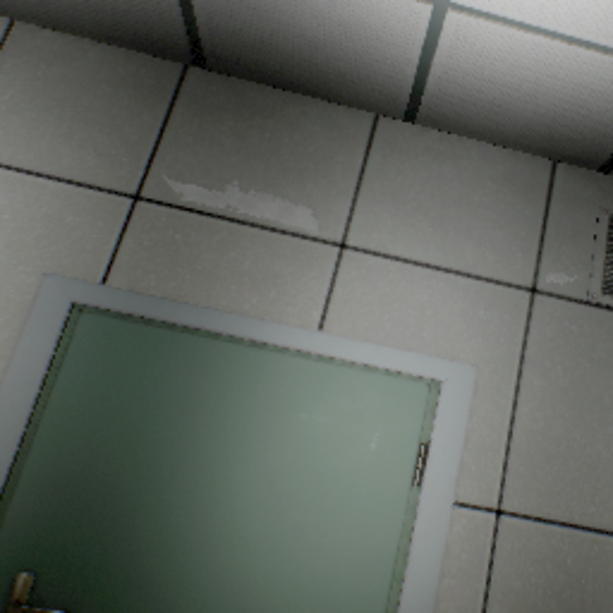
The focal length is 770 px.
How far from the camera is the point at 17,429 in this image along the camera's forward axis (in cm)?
337

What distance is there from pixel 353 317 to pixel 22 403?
52.4 inches

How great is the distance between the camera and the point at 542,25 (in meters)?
2.64

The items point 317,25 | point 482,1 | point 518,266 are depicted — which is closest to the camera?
point 482,1

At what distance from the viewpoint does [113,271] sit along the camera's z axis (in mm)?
3529

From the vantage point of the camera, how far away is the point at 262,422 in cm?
336

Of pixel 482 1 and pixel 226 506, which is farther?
pixel 226 506

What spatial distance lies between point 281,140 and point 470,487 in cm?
180

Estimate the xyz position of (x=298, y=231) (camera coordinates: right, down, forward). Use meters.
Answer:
(-0.01, -0.36, 3.56)

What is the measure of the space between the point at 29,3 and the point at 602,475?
3.26 m

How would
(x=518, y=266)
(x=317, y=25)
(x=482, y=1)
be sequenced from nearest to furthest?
(x=482, y=1)
(x=317, y=25)
(x=518, y=266)

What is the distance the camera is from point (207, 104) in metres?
3.71

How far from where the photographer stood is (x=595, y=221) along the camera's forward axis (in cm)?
356

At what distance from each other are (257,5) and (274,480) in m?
1.92

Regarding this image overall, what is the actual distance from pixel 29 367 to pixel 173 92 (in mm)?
1352

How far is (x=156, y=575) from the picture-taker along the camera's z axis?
10.6ft

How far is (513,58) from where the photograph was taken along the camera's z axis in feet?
9.51

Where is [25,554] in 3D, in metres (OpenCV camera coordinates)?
(-0.99, 0.90, 3.27)

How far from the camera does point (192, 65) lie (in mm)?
3721

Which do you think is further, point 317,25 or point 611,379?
point 611,379

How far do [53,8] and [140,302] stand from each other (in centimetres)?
135

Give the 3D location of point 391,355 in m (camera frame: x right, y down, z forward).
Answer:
(0.40, 0.21, 3.41)

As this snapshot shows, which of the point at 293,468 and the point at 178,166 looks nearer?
the point at 293,468
